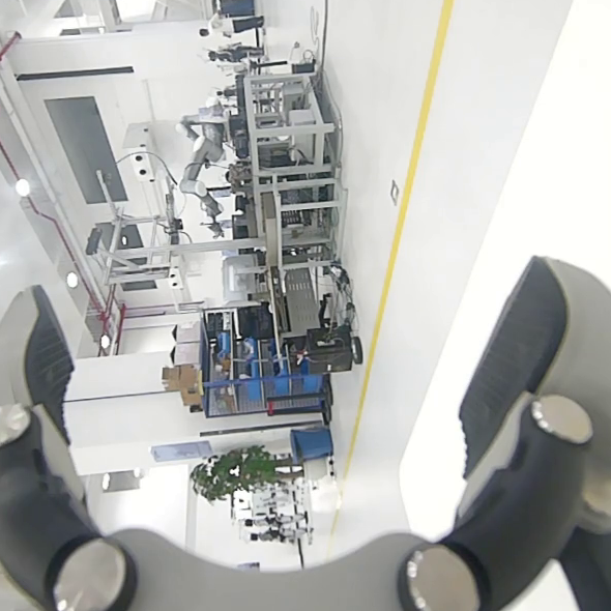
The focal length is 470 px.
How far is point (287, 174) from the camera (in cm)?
428.4
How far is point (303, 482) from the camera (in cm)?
596.1
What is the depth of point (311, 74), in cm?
433.2
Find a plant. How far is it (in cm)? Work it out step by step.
Location: (246, 467)
Edges: (192, 486), (275, 458)
Size in pixels = √((275 − 192)² + (486 − 458)²) = 88 px
Real size ≈ 111.8 cm
Distance from the camera = focal length × real size ÷ size in pixels = 470 × 111.8 ÷ 88 = 597.1 cm
